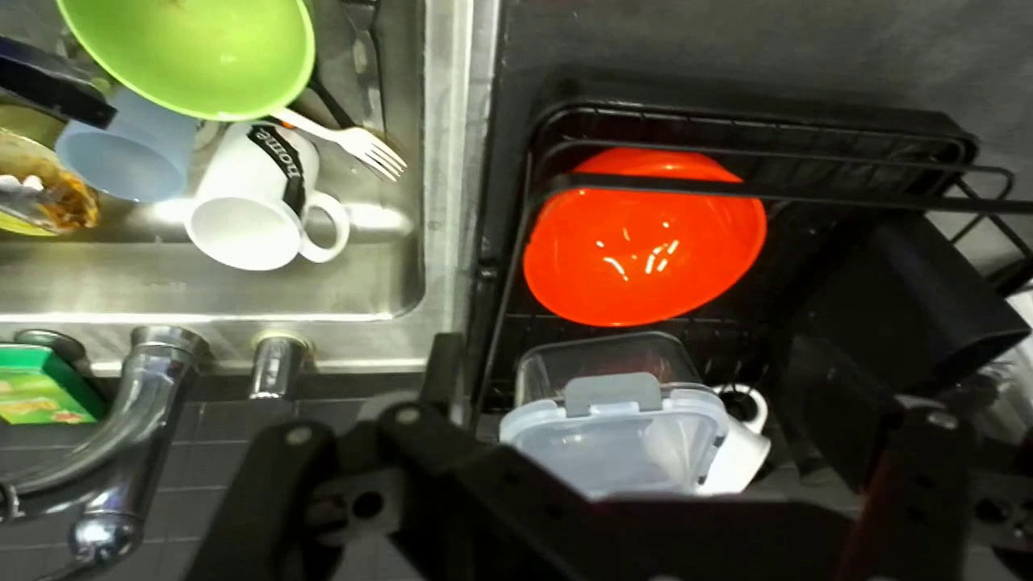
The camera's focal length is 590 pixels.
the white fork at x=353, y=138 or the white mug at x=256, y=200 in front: white mug
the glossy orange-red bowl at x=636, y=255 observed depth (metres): 0.384
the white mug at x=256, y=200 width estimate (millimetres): 132
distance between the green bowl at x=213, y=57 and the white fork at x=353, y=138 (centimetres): 13.0
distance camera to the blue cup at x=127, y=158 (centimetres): 46.2
